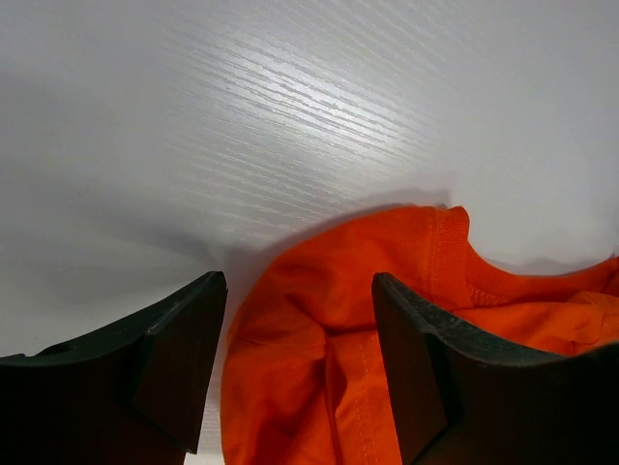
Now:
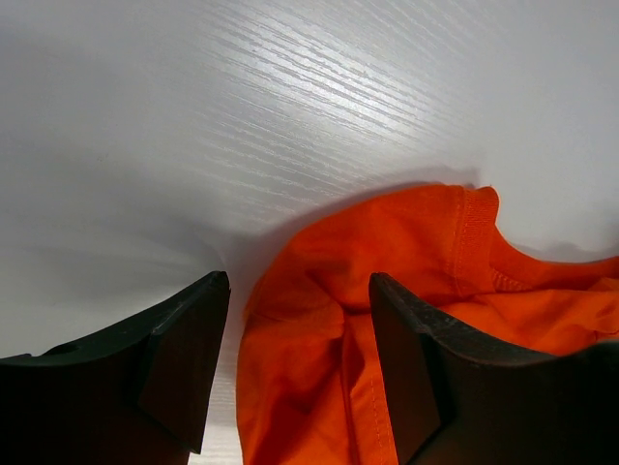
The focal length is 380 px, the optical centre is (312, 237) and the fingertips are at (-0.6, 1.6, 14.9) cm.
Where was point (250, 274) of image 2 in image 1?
[233, 298]
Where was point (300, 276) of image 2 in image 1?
[280, 299]
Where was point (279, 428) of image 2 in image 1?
[264, 453]
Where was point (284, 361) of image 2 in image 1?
[268, 385]
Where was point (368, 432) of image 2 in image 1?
[354, 452]
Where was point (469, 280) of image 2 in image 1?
[447, 296]
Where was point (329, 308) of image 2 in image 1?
[310, 330]
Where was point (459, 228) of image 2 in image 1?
[433, 246]
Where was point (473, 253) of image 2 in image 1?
[448, 270]
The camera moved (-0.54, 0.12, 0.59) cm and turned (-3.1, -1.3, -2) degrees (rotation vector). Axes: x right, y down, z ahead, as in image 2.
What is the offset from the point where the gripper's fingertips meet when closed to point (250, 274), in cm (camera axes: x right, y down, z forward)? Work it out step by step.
Match in image 1: (233, 298)
Lens distortion: small
With the camera's turn undone = (233, 298) rotated by (3.1, 1.3, 2) degrees = (241, 274)
Shift in x = 241 - 250 = -9 px, too small to triangulate
Depth ≈ 15.6 cm
Right of the camera = (x - centre x) · depth / focal length = (250 - 312) · 15.6 / 380 = -2.5 cm
Down from the camera = (y - centre y) · depth / focal length = (274 - 237) · 15.6 / 380 = 1.5 cm
Offset = (right, down, depth) - fingertips = (-2.5, 1.5, 15.6) - (-0.6, 1.6, 14.9) = (-1.9, -0.1, 0.7) cm
Is that point where the fingertips would close? yes
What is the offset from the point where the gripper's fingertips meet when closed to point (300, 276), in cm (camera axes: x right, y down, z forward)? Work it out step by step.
Match in image 1: (280, 299)
Lens distortion: small
With the camera's turn undone = (280, 299) rotated by (3.1, 1.3, 2) degrees = (287, 277)
Shift in x = 287 - 300 = -13 px
Pixels from centre = 287 - 312 = -25 px
Depth = (focal length · move right - pixels from centre · move ahead) / shift = (380 · (-0.54) - (-25) · 0.59) / (-13) = (-205.2 - (-14.75)) / (-13) = -190.45 / (-13) = 14.6 cm
Right of the camera = (x - centre x) · depth / focal length = (300 - 312) · 14.6 / 380 = -0.5 cm
Down from the camera = (y - centre y) · depth / focal length = (276 - 237) · 14.6 / 380 = 1.5 cm
Offset = (right, down, depth) - fingertips = (-0.5, 1.5, 14.6) - (-0.6, 1.6, 14.9) = (0.1, -0.1, -0.3) cm
Is that point where the fingertips would close? yes
